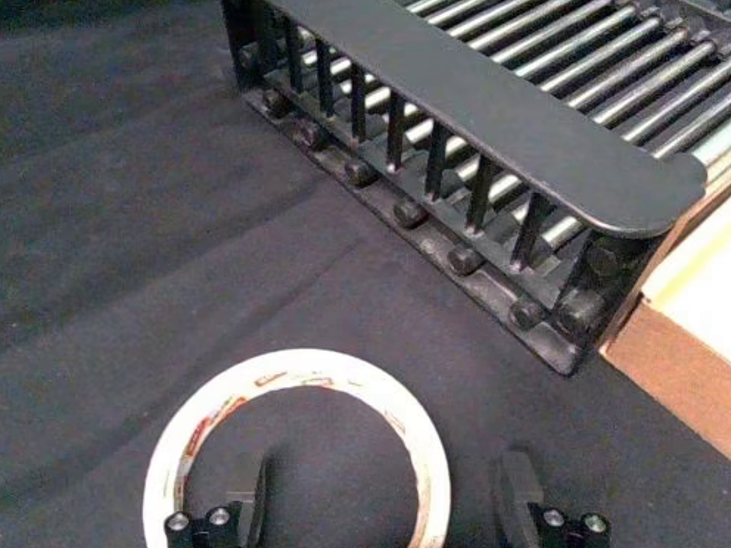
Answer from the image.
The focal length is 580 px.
extra depth of point (494, 218) over the black box at (476, 99) - 7.0 cm
extra depth of point (708, 47) over the white tape at (301, 377) - 11.2 cm
extra depth of point (140, 479) over point (476, 115) - 2.4 cm
depth to point (182, 483) - 18.0 cm
